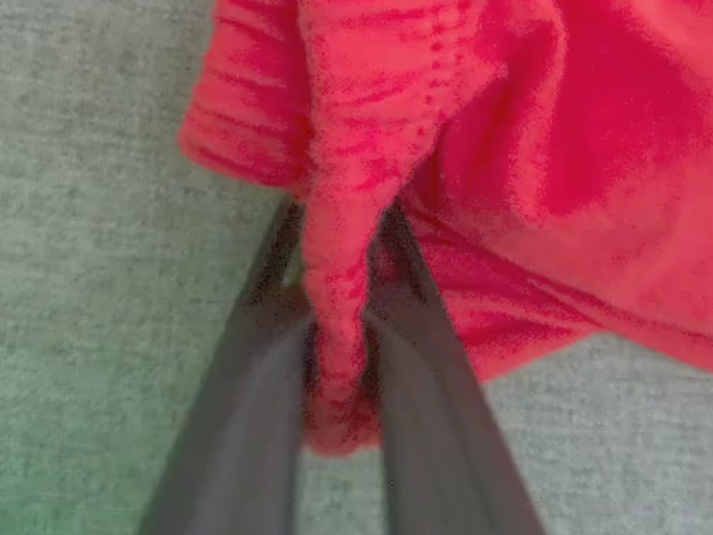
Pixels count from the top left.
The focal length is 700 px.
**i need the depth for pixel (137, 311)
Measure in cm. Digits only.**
9.6

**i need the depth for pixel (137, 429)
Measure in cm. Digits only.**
9.7

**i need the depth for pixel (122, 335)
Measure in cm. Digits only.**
9.6

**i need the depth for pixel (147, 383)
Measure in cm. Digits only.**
9.7

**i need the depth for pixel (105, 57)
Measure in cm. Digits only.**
9.0

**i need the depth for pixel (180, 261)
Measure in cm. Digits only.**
9.7

